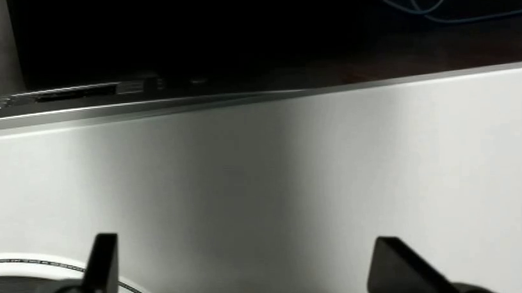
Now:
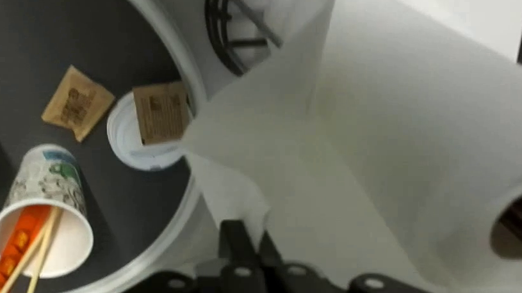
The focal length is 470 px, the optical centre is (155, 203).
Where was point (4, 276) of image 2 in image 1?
out of view
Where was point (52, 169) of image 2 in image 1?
out of view
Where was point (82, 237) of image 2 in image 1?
out of view
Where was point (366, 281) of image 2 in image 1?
on the gripper
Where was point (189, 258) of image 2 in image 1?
out of view
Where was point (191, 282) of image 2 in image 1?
on the gripper
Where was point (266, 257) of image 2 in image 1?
on the gripper
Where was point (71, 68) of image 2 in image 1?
out of view
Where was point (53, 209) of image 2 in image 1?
out of view
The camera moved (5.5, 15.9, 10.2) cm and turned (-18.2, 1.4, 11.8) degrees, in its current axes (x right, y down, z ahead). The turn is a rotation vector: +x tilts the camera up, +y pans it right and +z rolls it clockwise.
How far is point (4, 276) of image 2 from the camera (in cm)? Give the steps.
Match in image 1: out of view, so can't triangulate
Depth by eye ≈ 41.6 cm
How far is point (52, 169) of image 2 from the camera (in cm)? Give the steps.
Match in image 1: out of view, so can't triangulate
Depth by eye ≈ 44.3 cm
